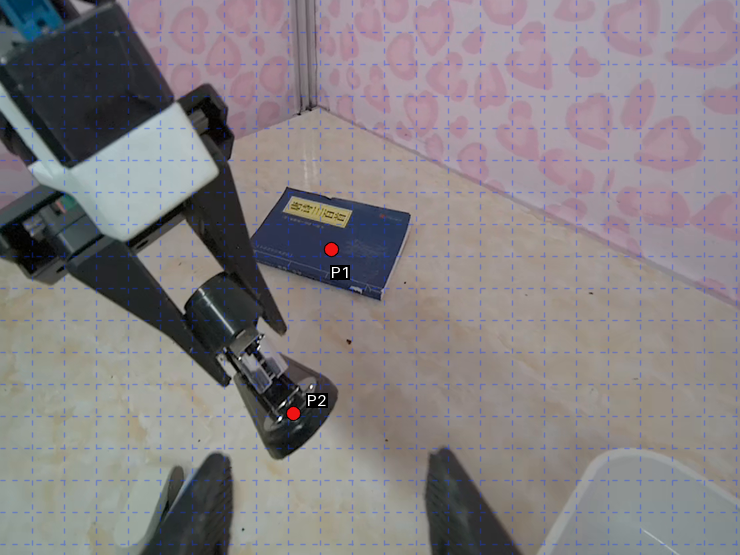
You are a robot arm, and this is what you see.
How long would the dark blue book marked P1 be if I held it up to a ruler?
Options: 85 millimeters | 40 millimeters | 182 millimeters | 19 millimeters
182 millimeters
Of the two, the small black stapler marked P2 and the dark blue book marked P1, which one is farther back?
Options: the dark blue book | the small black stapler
the dark blue book
